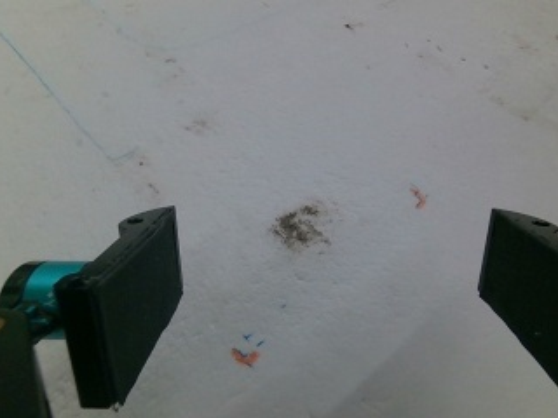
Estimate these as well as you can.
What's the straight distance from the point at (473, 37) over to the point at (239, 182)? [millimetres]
~196 mm
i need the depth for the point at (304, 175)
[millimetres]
~173 mm
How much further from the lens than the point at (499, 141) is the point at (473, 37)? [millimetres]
~56 mm
